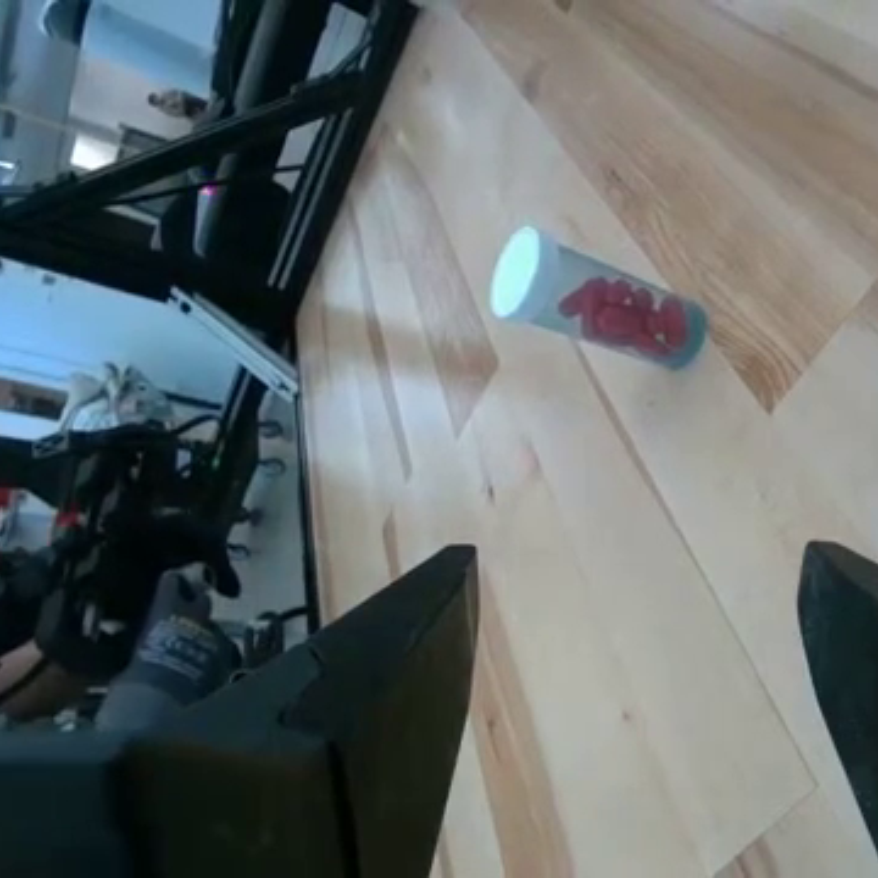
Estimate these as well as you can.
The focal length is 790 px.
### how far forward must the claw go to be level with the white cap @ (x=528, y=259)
115 mm

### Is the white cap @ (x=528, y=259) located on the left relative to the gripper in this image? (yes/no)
yes

